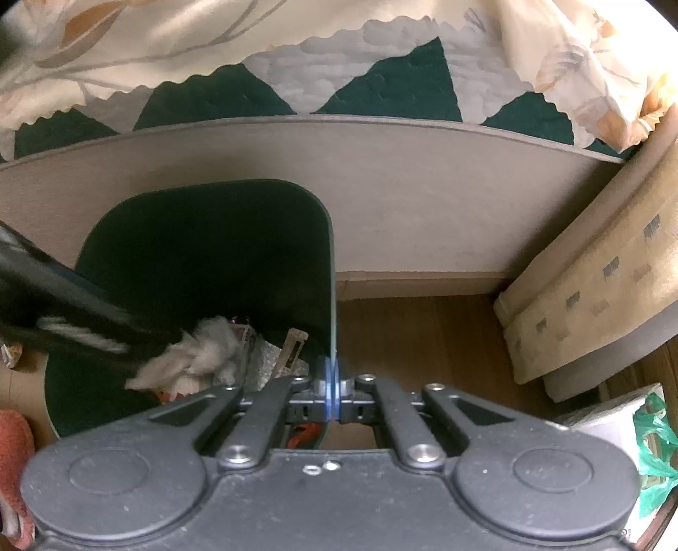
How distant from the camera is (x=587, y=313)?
12.91 inches

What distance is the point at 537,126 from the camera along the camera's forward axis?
0.773 feet

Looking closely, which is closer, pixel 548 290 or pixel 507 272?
pixel 548 290

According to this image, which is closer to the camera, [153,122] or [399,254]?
[153,122]

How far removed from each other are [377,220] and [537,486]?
0.37 meters

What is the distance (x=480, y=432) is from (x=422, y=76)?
0.24m

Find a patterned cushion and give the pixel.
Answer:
(593, 288)

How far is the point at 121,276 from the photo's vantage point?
0.25 m

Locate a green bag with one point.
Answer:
(653, 458)

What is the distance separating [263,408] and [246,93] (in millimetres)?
233

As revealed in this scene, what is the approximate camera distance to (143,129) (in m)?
0.22

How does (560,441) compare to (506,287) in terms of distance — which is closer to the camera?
(560,441)

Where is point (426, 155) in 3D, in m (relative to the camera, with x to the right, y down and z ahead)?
(0.109, -0.131, 0.298)

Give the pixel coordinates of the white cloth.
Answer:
(199, 352)

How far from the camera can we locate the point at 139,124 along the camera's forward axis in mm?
214

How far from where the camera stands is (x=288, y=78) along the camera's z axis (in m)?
0.20

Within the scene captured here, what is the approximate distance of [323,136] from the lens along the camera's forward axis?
26.7 cm

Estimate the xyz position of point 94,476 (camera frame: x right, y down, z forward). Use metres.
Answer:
(-0.041, 0.035, 0.036)

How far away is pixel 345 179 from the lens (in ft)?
1.05

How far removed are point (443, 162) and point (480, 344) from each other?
1.187 ft
